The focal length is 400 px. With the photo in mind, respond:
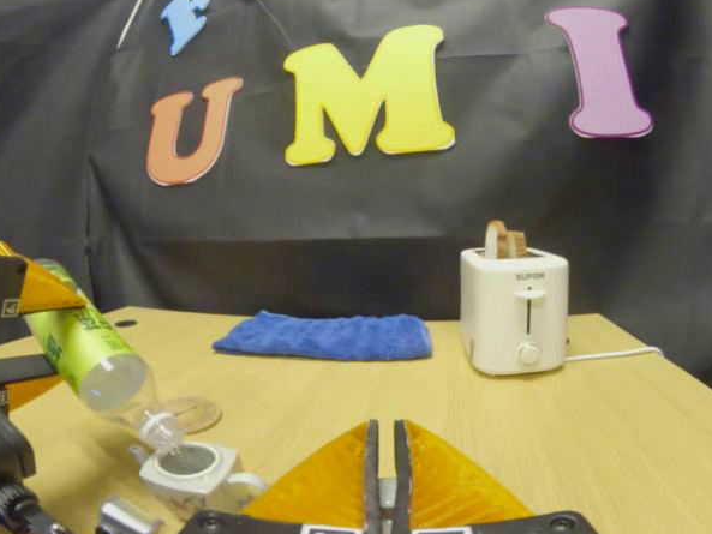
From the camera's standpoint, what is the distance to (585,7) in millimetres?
447

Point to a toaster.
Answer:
[513, 310]

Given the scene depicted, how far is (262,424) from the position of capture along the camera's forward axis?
36.4 cm

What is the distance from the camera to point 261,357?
57.0 cm

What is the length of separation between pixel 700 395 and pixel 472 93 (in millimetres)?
640

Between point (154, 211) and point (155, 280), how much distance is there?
7.94 inches

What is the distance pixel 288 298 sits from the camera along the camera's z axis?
0.78 metres

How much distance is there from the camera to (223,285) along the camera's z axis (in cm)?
82.9

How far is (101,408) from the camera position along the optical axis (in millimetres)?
191

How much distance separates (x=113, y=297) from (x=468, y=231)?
40.05 inches

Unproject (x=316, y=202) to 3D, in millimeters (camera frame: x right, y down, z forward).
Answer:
(-79, -143, 736)

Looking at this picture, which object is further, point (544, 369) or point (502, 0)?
point (502, 0)

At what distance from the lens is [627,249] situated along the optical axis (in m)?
0.53

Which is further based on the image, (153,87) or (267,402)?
(153,87)

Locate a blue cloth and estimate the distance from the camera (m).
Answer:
(325,336), 0.609 m

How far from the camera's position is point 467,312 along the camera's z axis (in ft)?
1.74

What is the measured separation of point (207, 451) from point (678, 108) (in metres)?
0.81

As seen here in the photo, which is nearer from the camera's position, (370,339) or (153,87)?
(370,339)

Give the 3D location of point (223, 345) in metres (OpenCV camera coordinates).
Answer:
(-0.217, 0.144, 0.587)
